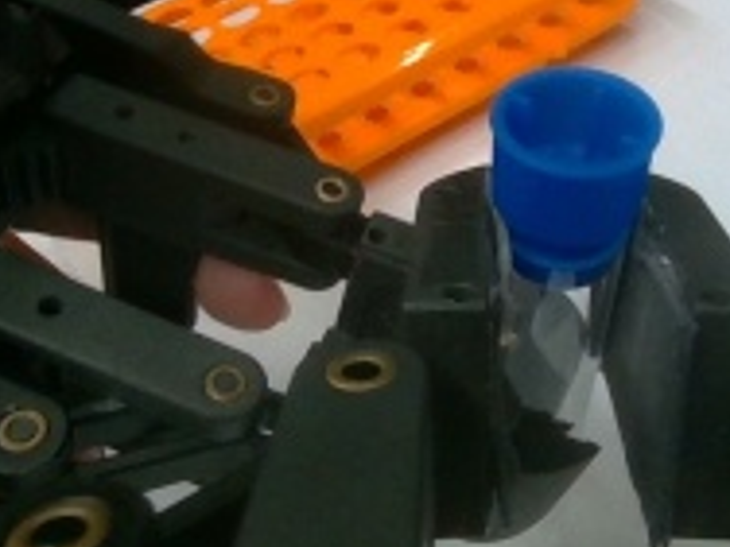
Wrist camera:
- closest between the spot at (83, 44) and the spot at (33, 459): The spot at (33, 459).
- closer to camera (the spot at (40, 308) vs the spot at (75, 36)): The spot at (40, 308).
- camera-nearest of the spot at (460, 48) and the spot at (203, 118): The spot at (203, 118).
- the spot at (25, 203) observed depth: 15.0 centimetres.
- true distance the spot at (75, 36) to the spot at (460, 48): 18.8 centimetres.
- real distance the spot at (83, 44) to the spot at (40, 308): 5.3 centimetres.
- measured distance the spot at (25, 203) to the spot at (203, 118): 3.3 centimetres.
